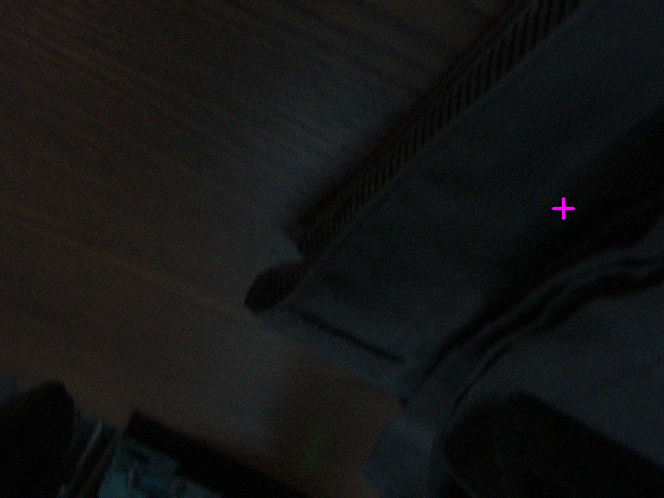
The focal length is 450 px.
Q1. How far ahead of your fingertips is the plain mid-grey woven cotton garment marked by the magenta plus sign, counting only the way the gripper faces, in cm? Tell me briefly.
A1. Something like 4.7 centimeters.

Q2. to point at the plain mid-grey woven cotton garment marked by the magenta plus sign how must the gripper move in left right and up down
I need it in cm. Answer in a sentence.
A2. Slide 7.8 centimeters right and 2.8 centimeters up.

